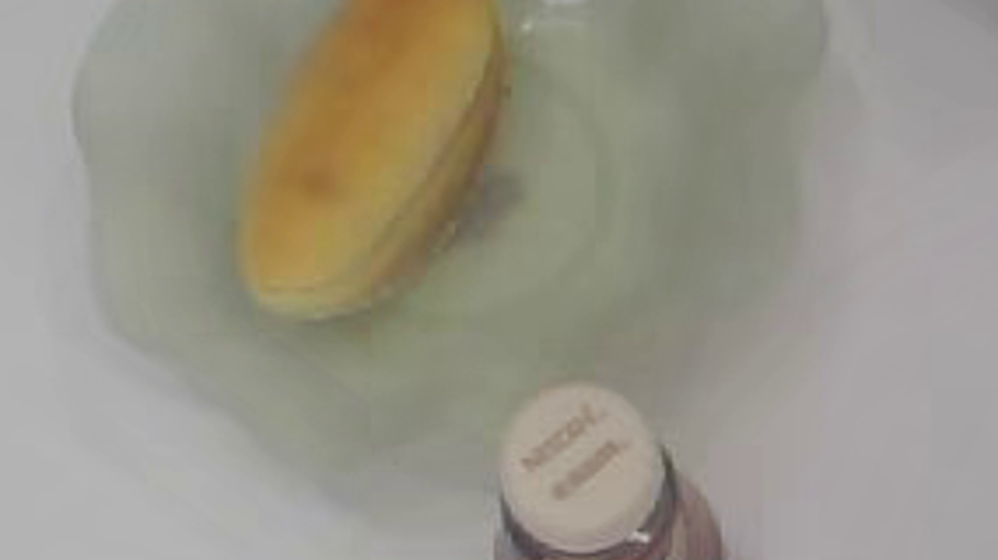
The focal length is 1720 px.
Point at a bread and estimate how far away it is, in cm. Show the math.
Pixel: (376, 141)
Endpoints: (286, 95), (470, 180)
Apparent span = √((470 - 286)² + (180 - 95)²) = 203 px
Actual span ≈ 5.9 cm
Distance from the camera = focal length · actual span / apparent span = 1720 · 5.9 / 203 = 50.0 cm
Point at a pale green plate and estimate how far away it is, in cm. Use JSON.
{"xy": [663, 29], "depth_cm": 52.3}
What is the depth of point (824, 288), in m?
0.510
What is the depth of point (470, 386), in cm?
50.6
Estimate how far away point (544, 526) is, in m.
0.339
